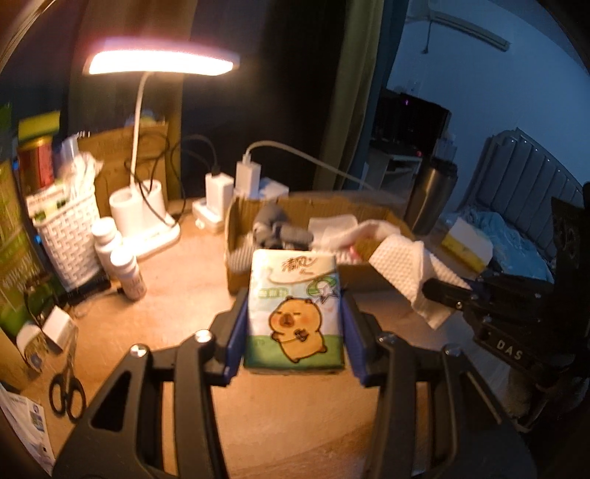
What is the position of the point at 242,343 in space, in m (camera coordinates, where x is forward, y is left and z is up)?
(0.089, 0.022, -0.045)

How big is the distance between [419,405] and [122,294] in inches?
14.91

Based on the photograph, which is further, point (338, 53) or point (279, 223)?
point (338, 53)

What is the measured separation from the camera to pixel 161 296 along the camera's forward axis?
0.783 ft

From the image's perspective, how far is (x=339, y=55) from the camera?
670mm

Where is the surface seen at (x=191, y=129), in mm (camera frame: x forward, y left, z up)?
(632, 337, 360)

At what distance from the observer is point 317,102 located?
87.5 cm

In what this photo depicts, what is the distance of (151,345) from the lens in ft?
0.611

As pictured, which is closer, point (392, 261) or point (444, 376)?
point (444, 376)

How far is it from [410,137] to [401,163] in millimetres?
377

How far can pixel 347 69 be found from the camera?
694 mm

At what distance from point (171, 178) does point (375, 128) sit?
145.5 cm

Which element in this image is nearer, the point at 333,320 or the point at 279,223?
the point at 333,320

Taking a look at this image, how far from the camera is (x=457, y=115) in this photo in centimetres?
135.5

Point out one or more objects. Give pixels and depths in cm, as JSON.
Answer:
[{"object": "desk", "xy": [191, 265], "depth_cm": 28.8}, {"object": "tissue pack", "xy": [294, 305], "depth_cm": 10.3}]

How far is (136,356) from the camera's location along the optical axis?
0.199ft

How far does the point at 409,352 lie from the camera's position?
6.7 cm

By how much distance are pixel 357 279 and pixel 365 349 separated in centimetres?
20.5
